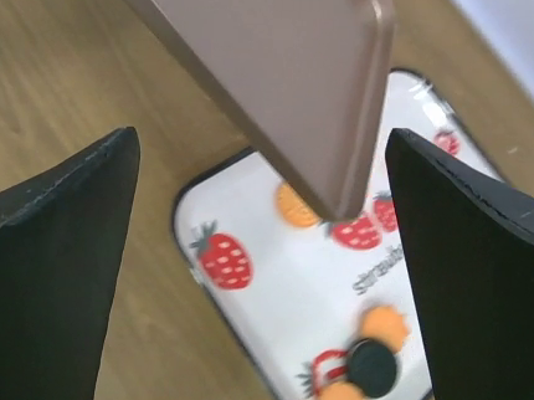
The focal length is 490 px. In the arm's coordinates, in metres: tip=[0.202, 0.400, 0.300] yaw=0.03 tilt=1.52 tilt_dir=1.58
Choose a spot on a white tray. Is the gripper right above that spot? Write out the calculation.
White tray: pixel (293, 308)
Spot straight below the gripper: (137, 369)
Error right in the picture ≈ 0.126 m
Error up in the picture ≈ 0.056 m
Picture right, in the arm's axes = (cos(yaw), sin(yaw)) = (cos(0.03), sin(0.03)) = (1.000, 0.030)
Picture up, in the arm's axes = (-sin(yaw), cos(yaw)) = (-0.030, 1.000)
Move = error right · picture right + error up · picture up = 0.126 · (1.000, 0.030) + 0.056 · (-0.030, 1.000) = (0.124, 0.060) m
New position = tip + move = (0.202, 0.400) + (0.124, 0.060) = (0.326, 0.460) m
Distance to move = √(0.124² + 0.060²) = 0.138 m
Lined up (within 0.02 m)? 0.138 ≥ 0.02, so no
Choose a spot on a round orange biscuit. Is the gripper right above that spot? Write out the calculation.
Round orange biscuit: pixel (384, 324)
Spot straight below the gripper: (137, 369)
Error right in the picture ≈ 0.206 m
Error up in the picture ≈ 0.047 m
Picture right, in the arm's axes = (cos(yaw), sin(yaw)) = (cos(0.03), sin(0.03)) = (1.000, 0.030)
Picture up, in the arm's axes = (-sin(yaw), cos(yaw)) = (-0.030, 1.000)
Move = error right · picture right + error up · picture up = 0.206 · (1.000, 0.030) + 0.047 · (-0.030, 1.000) = (0.205, 0.053) m
New position = tip + move = (0.202, 0.400) + (0.205, 0.053) = (0.407, 0.453) m
Distance to move = √(0.205² + 0.053²) = 0.212 m
Lined up (within 0.02 m)? 0.212 ≥ 0.02, so no
